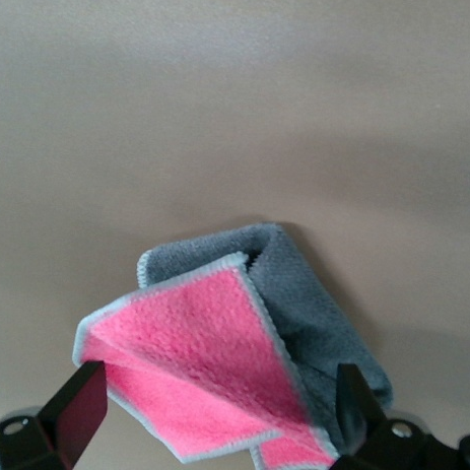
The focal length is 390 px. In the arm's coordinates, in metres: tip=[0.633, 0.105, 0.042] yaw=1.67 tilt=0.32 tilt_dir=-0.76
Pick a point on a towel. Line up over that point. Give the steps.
Towel: at (222, 353)
Where the gripper would land: (225, 370)
Gap right in the image ≈ -0.001 m
Gap up in the image ≈ 0.010 m
Image right, in the arm's axes = (cos(yaw), sin(yaw)) = (cos(1.67), sin(1.67)) = (-0.099, 0.995)
Image up, in the arm's axes = (-sin(yaw), cos(yaw)) = (-0.995, -0.099)
Move = gap right · image right + gap up · image up = -0.001 · (-0.099, 0.995) + 0.010 · (-0.995, -0.099) = (-0.010, -0.002) m
Target = tip + move = (0.633, 0.105) + (-0.010, -0.002) = (0.623, 0.103) m
Length of the move = √((-0.010)² + (-0.002)²) = 0.010 m
Lined up to begin with (within 0.02 m)? 0.010 < 0.02, so yes
